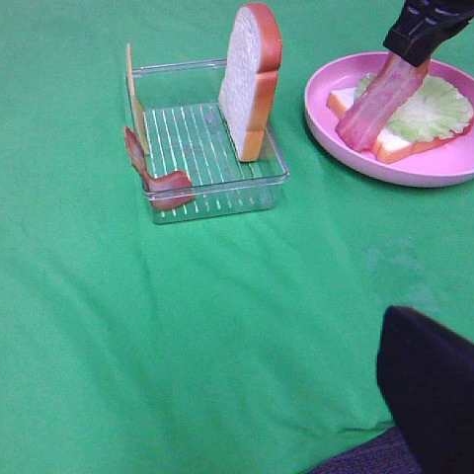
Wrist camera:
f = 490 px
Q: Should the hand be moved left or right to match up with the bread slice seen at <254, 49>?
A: right
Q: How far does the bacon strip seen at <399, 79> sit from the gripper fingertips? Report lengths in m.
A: about 0.435 meters
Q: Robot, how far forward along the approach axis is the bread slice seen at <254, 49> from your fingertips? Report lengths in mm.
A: about 365 millimeters
